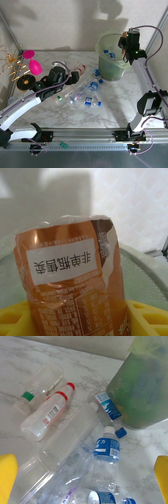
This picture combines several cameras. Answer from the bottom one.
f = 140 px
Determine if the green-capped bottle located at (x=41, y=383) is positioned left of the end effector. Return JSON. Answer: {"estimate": true}
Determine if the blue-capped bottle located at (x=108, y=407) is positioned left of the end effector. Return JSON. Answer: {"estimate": false}
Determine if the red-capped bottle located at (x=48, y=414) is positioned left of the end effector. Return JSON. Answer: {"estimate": true}
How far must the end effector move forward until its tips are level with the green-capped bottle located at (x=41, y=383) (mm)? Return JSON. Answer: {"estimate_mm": 279}
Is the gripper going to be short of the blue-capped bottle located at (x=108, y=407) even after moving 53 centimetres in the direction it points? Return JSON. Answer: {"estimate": false}
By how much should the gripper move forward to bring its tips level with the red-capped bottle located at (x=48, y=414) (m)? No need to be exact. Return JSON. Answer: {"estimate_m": 0.21}
